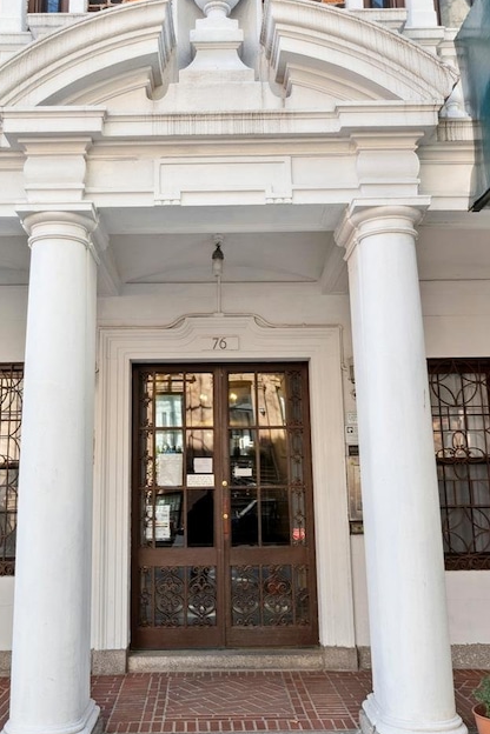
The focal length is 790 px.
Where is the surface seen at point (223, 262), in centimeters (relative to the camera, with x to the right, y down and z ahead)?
(-19, -91, 677)

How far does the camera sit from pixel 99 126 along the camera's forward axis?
488cm

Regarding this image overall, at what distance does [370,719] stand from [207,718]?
1.23m

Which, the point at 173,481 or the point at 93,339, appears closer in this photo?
the point at 93,339

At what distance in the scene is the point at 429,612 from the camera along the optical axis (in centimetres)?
470

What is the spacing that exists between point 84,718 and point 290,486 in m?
3.04

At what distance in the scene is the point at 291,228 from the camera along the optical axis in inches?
216

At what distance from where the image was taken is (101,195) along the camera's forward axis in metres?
4.98

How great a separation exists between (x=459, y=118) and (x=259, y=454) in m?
3.53

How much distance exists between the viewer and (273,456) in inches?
289

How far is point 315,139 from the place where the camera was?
16.6 feet

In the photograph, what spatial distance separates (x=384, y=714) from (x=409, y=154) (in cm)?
342

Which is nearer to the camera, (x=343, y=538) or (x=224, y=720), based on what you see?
(x=224, y=720)

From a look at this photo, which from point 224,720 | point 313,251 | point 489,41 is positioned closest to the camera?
point 489,41

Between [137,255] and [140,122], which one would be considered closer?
[140,122]

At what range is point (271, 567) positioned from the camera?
7.22m

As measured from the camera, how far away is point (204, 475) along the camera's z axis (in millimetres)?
7291

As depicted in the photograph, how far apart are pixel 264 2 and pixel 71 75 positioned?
141 cm

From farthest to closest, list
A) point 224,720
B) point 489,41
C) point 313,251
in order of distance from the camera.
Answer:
point 313,251 > point 224,720 > point 489,41

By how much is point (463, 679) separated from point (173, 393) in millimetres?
3422

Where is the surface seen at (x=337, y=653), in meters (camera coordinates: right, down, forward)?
(0.78, 2.41, 6.85)

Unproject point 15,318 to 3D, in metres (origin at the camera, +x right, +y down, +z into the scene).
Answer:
(-2.11, -0.45, 7.20)

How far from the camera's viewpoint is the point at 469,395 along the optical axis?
24.0ft
